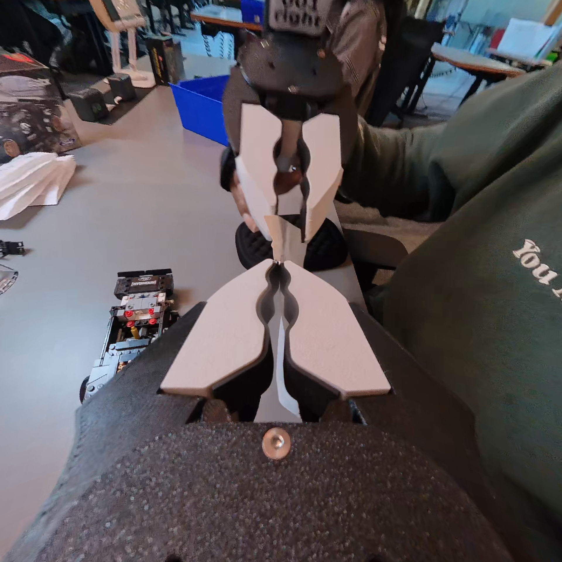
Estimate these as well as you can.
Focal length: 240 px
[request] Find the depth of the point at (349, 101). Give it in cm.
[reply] The camera is 17.1cm from the point at (349, 101).
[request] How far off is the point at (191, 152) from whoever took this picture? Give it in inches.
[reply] 23.2in.
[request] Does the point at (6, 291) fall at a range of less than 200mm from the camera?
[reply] no
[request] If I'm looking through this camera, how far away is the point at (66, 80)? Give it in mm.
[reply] The camera is 2673mm from the point at (66, 80).
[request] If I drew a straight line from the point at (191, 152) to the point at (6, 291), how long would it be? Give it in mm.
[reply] Close to 461mm.
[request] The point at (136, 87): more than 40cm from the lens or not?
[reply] yes
